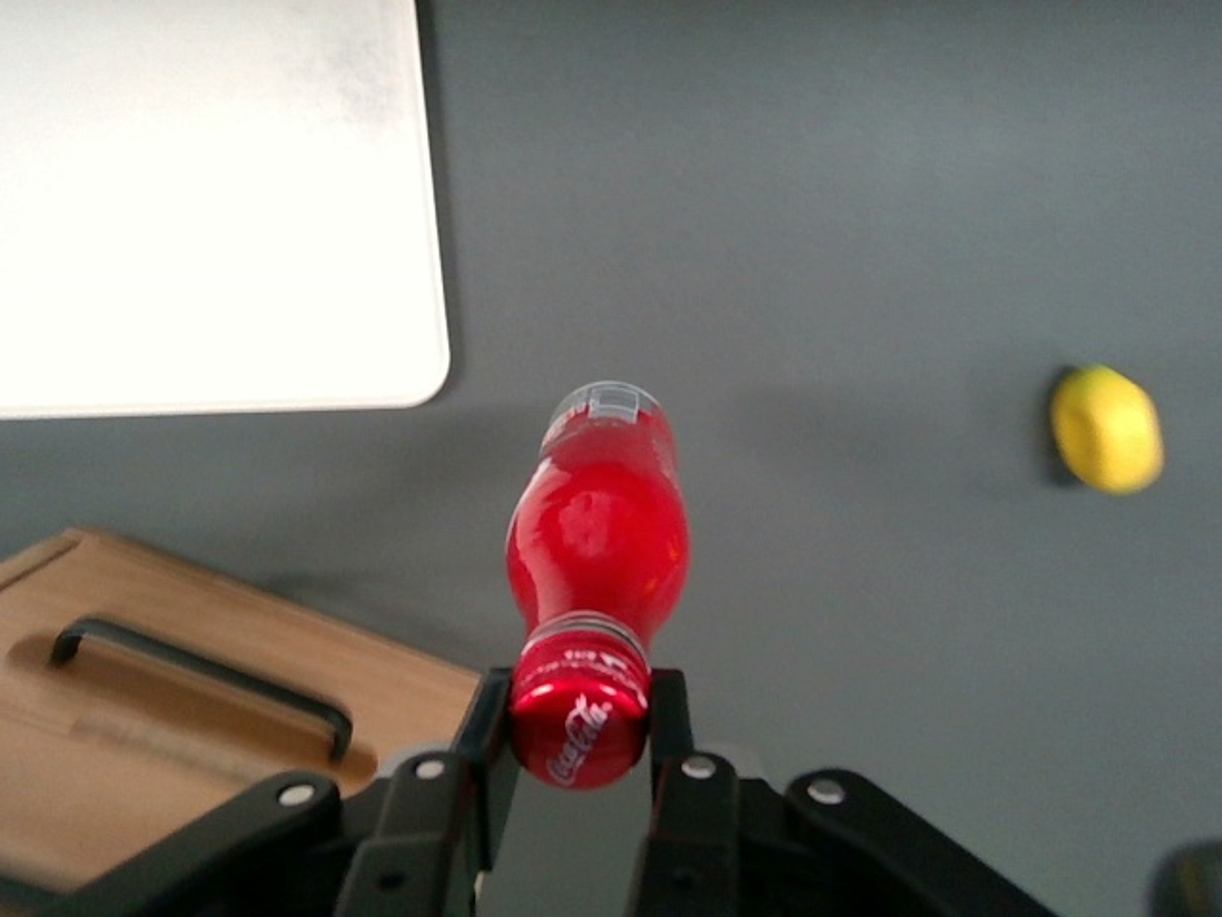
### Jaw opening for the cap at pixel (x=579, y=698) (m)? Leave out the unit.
0.025

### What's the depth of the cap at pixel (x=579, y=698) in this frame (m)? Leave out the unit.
0.134

